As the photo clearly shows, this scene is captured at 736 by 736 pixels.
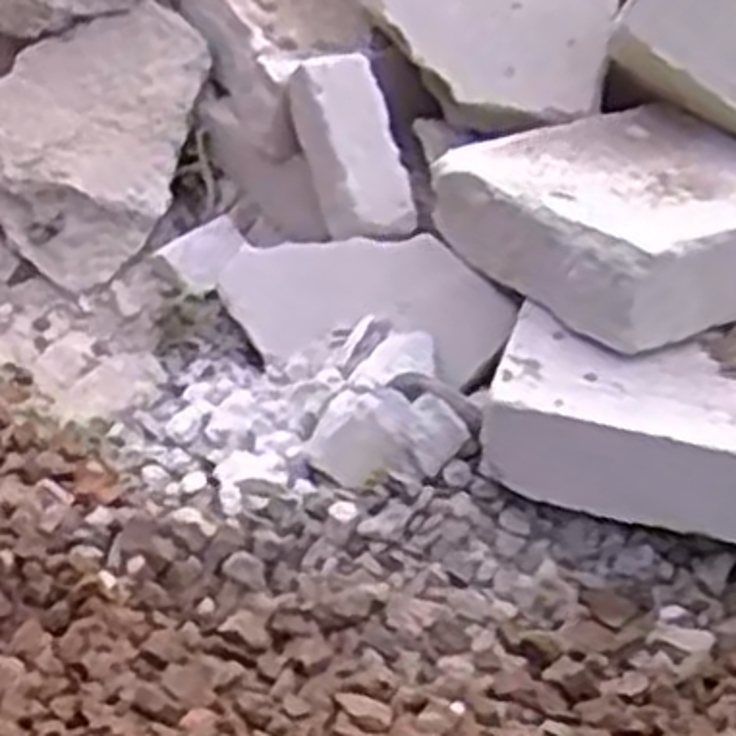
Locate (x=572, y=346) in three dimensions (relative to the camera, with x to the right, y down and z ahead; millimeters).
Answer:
(136, -14, 886)

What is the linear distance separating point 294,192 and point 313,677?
414 millimetres

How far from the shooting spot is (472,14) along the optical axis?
1053mm

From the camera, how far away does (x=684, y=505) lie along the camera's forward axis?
83.1 centimetres

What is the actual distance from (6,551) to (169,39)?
45.4 cm

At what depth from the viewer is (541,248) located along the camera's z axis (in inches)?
35.28

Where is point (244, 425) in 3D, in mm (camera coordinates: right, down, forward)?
(-87, 41, 951)

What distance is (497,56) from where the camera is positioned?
103.7 cm

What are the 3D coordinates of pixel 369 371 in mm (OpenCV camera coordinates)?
(1, 3, 933)

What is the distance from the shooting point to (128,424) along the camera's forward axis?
3.141 feet

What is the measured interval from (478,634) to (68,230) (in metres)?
0.46

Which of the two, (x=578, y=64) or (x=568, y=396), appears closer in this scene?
(x=568, y=396)

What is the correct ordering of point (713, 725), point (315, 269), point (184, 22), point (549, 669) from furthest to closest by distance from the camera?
point (184, 22), point (315, 269), point (549, 669), point (713, 725)

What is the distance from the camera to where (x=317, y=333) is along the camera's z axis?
3.188ft

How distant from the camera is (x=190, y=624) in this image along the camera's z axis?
2.688 ft

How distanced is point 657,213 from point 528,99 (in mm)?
207

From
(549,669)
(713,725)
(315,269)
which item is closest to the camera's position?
(713,725)

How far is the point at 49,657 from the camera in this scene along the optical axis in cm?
80.2

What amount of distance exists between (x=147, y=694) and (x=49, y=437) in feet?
0.81

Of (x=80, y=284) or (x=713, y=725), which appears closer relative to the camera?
(x=713, y=725)

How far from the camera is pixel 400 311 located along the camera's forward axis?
3.187 ft

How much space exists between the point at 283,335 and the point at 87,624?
0.885 ft

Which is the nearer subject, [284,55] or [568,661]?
[568,661]
